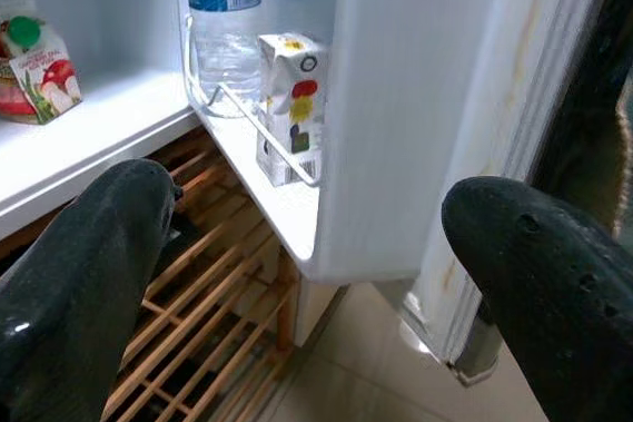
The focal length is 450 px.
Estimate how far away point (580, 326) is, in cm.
6.5
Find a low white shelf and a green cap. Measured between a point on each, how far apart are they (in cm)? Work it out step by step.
Low white shelf: at (56, 139), depth ≈ 43.6 cm
Green cap: at (23, 30), depth ≈ 43.5 cm
Offset across the image ≈ 11.2 cm
Depth offset = 43.6 − 43.5 = 0.1 cm
Distance = √(offset across the image² + depth offset²) = √(11.2² + 0.1²) = 11.2 cm
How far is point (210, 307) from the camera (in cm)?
55.4
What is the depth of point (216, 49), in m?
0.404
